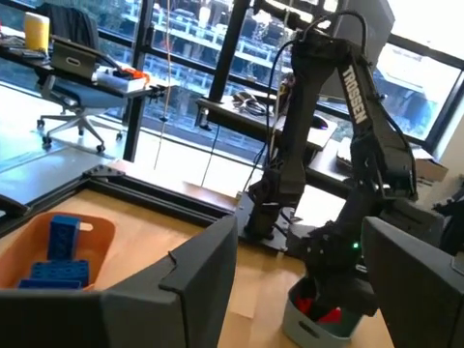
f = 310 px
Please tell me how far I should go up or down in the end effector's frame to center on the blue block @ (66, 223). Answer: Move 0.150 m down.
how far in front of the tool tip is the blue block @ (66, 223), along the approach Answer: Still 0.281 m.
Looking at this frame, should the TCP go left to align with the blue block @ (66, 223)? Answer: yes
